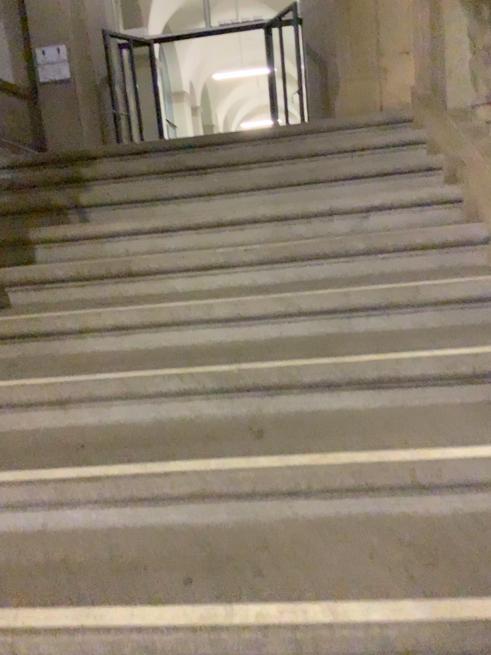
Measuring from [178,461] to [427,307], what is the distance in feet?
3.23

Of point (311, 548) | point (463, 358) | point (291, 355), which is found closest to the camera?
point (311, 548)

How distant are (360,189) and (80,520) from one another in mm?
1845

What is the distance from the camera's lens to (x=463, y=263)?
1993mm

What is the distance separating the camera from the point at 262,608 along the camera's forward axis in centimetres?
103

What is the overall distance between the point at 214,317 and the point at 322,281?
1.38 ft

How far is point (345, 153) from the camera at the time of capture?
2.82m

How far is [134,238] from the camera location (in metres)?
2.38

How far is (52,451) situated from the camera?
4.95 ft

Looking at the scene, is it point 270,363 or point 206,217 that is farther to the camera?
point 206,217

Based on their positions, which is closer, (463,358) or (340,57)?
(463,358)

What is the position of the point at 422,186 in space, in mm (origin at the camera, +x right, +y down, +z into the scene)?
(800, -637, 2451)

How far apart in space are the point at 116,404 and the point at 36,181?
2116mm

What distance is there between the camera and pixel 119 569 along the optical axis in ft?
3.98

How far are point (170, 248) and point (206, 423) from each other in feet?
3.12

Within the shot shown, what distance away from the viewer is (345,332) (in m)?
1.76

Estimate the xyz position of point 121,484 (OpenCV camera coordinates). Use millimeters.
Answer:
(-310, 394, 1369)

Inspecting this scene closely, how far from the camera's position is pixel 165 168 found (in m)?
3.05

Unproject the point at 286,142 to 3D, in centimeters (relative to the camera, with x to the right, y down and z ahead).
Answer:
(23, -103, 301)

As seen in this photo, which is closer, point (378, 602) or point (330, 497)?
point (378, 602)

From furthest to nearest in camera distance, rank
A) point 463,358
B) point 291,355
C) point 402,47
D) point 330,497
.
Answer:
point 402,47, point 291,355, point 463,358, point 330,497

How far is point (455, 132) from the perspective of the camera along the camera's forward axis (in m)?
2.52

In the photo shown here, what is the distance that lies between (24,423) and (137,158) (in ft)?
6.73
